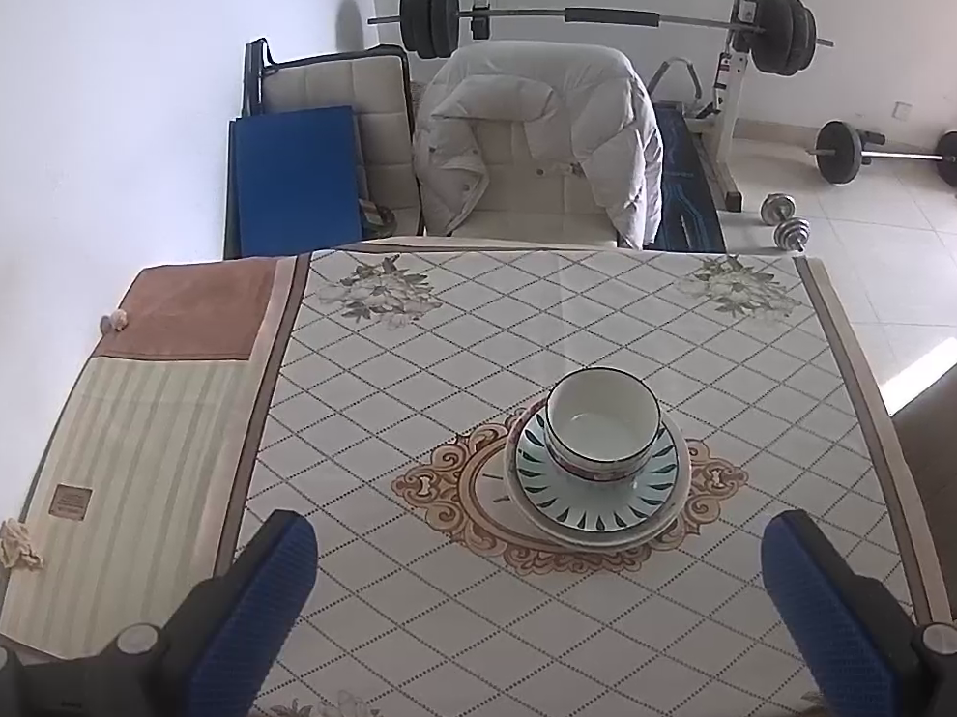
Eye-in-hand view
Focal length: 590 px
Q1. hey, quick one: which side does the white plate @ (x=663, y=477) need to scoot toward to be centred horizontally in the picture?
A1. Left.

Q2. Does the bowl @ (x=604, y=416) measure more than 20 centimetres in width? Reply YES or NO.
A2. NO.

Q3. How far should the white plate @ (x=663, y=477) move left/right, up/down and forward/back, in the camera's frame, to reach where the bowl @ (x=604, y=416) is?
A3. Left: 6.4 centimetres, up: 6.6 centimetres and back: 2.5 centimetres.

